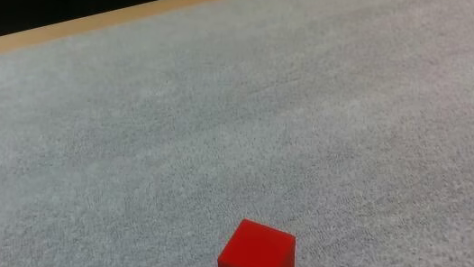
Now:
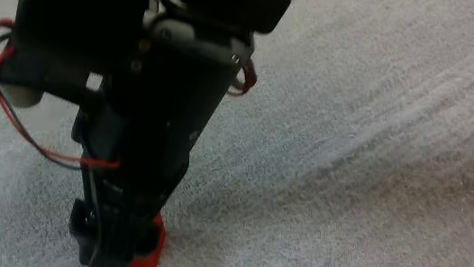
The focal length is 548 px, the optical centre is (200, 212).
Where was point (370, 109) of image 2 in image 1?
out of view
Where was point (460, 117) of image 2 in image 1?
out of view
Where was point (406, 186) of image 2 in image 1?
out of view
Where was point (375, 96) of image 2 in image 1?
out of view
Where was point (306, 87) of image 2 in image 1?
out of view
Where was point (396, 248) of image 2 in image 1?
out of view
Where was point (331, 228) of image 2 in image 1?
out of view
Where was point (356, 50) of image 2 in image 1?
out of view
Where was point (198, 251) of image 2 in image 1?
out of view
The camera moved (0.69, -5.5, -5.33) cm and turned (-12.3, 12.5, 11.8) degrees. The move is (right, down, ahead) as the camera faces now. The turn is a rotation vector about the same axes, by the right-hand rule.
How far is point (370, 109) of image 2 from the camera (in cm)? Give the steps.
In image 1: out of view, so can't triangulate
Estimated depth ≈ 44.4 cm
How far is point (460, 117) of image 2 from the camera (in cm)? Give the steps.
In image 1: out of view, so can't triangulate
Estimated depth ≈ 43.6 cm
